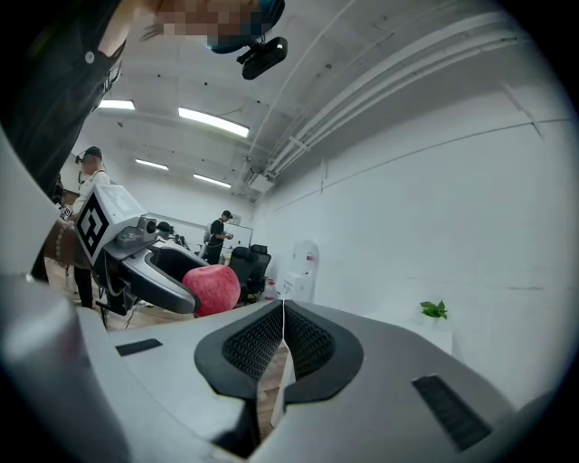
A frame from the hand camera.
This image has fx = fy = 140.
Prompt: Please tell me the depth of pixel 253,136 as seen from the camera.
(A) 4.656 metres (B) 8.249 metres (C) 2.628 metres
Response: (C)

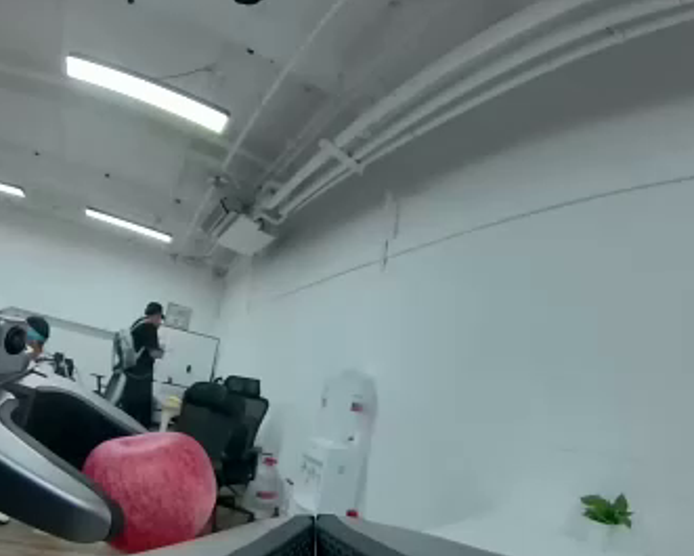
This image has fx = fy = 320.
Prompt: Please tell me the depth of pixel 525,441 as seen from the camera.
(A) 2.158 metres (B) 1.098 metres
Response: (B)

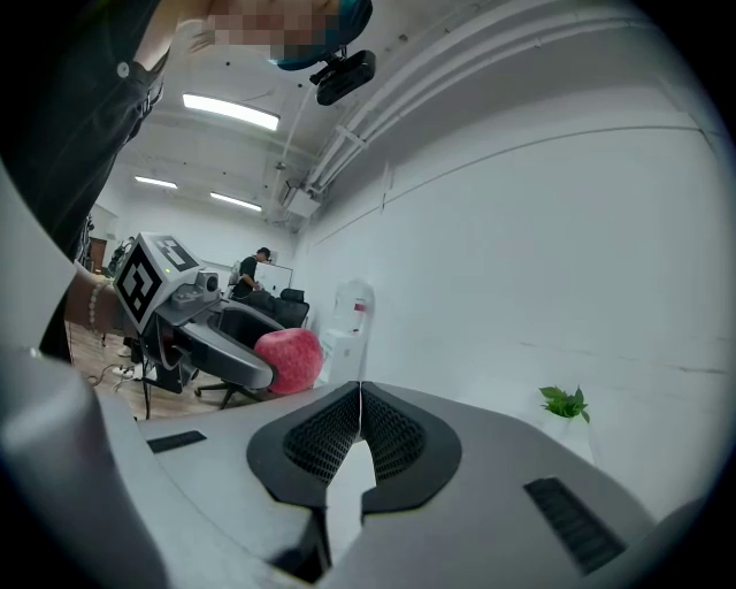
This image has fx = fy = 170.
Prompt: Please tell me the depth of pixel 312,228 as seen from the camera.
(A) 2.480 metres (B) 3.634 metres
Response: (B)

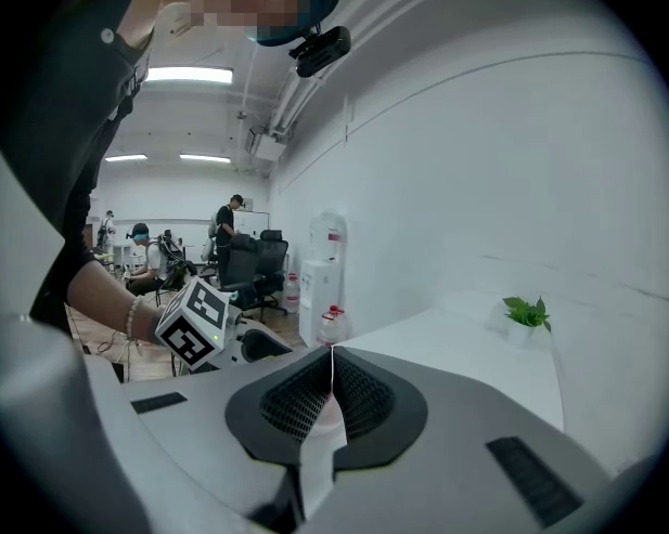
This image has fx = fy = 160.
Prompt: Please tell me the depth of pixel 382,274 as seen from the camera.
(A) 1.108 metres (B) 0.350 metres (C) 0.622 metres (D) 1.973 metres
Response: (A)

